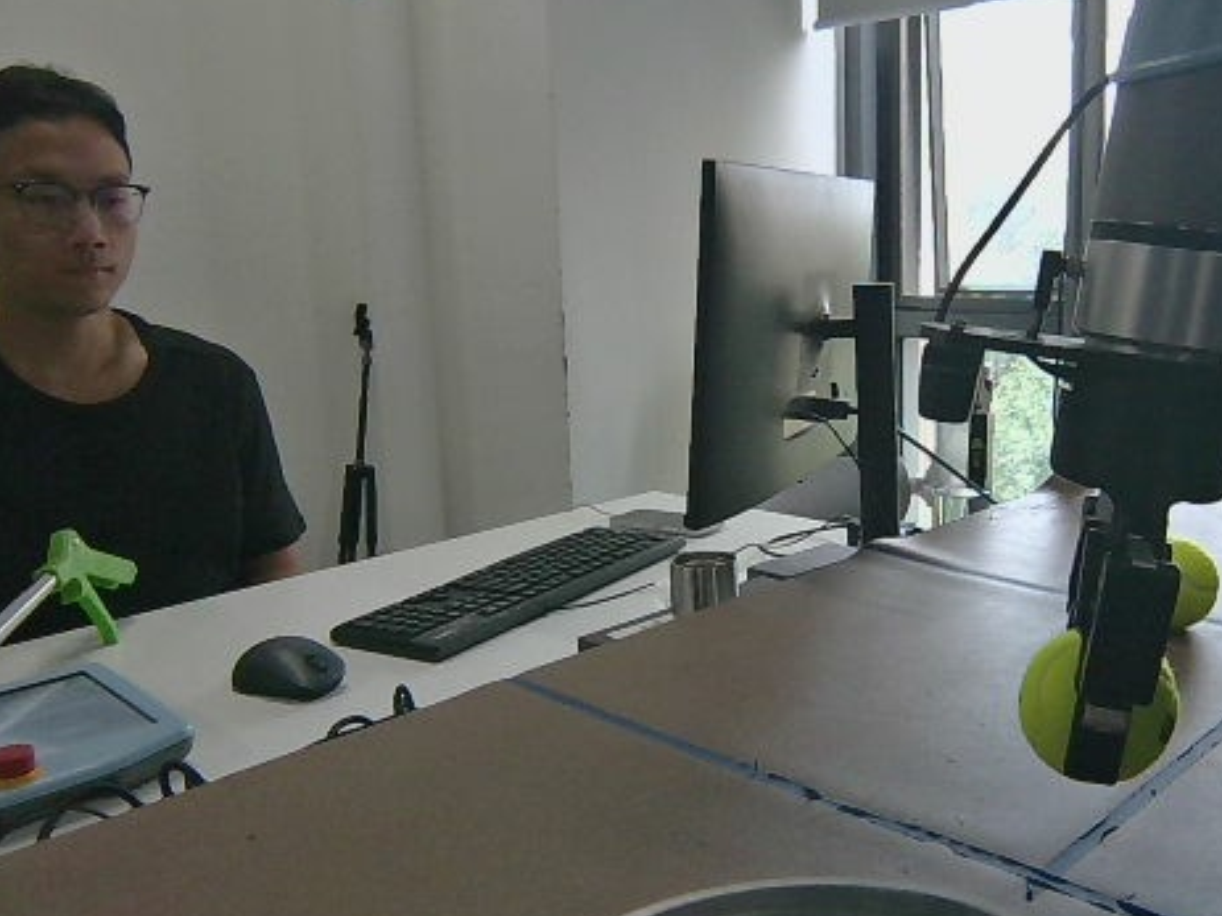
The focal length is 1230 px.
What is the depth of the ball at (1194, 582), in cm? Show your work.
Physical size ≈ 5.6 cm
Edges: (1193, 541), (1196, 620)
Size in the image = sqrt((1196 - 1193)^2 + (620 - 541)^2) = 79 px
Distance from the camera = focal length * physical size / size in the image = 1230 * 5.6 / 79 = 87.2 cm
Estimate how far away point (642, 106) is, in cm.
251.1
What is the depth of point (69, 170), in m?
1.261
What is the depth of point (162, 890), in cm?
56.4
